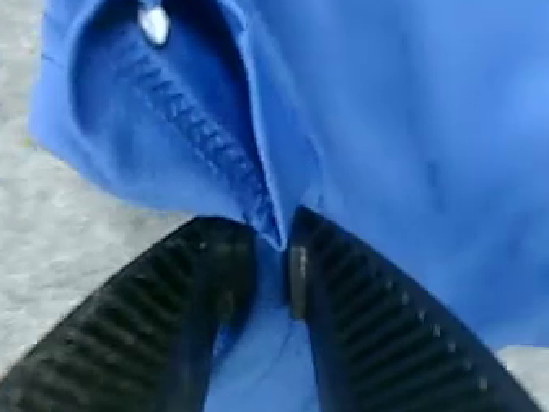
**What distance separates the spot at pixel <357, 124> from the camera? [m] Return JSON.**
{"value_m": 0.157}

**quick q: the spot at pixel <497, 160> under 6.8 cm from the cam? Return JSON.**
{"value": false}

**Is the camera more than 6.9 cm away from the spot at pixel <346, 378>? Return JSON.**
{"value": true}

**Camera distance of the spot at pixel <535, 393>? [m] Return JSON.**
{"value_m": 0.205}

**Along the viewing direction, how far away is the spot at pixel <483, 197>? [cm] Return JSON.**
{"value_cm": 16.4}

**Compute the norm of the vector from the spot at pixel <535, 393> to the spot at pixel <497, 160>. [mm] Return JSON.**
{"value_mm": 80}

